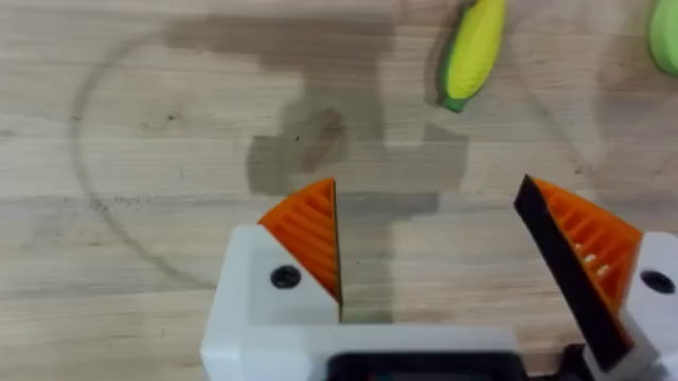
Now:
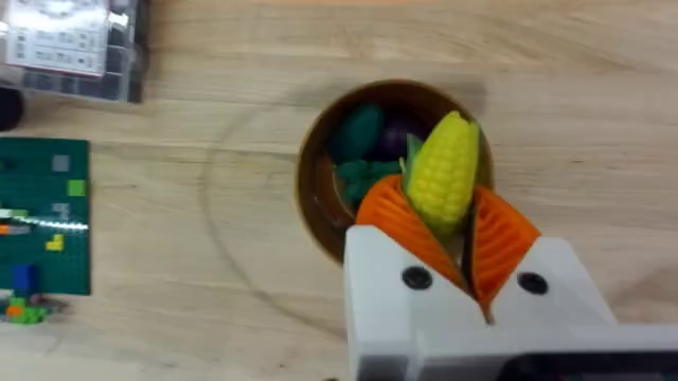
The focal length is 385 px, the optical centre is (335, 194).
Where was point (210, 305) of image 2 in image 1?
[64, 29]
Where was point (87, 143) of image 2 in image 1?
out of view
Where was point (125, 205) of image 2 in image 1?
out of view
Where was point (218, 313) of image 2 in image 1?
[79, 41]
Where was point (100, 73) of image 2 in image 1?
out of view
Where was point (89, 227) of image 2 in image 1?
out of view
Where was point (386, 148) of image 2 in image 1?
out of view
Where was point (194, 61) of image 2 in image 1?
out of view
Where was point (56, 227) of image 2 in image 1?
out of view
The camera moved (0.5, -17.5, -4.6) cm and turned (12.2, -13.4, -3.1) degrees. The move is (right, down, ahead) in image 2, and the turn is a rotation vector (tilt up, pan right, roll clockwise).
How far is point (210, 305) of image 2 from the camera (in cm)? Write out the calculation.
Same point in image 1: (64, 29)
Lens distortion: small
Without the rotation = (64, 29) rotated by (-12.2, 13.4, 3.1) degrees = (199, 123)
Disparity in y = 123 - 305 = -182 px
Pixels from centre = 123 - 194 = -71 px
Depth = (focal length · move down - pixels from centre · move ahead) / disparity = (385 · (-17.5) - (-71) · (-4.6)) / (-182) = (-6737.5 - 326.6) / (-182) = -7064.1 / (-182) = 38.8 cm
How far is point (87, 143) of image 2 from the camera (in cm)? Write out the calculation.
Same point in image 1: out of view, so can't triangulate
Estimated depth ≈ 40.0 cm
